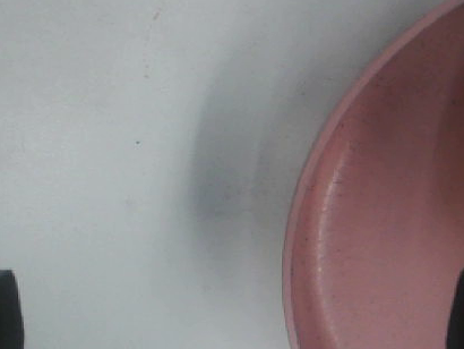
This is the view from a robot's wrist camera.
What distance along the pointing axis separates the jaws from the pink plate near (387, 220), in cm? approximately 9.8 cm
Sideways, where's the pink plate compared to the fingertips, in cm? right: 6.2 cm
